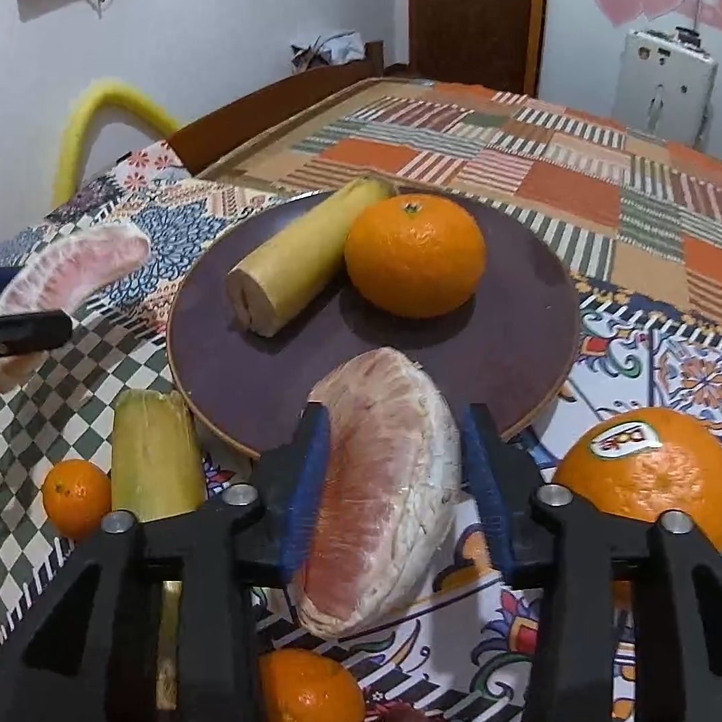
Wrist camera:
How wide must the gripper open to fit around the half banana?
The half banana: about 0.033 m.

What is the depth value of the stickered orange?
Approximately 0.092 m.

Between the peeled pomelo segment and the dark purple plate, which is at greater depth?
My answer is the dark purple plate.

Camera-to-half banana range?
Somewhere near 0.185 m.

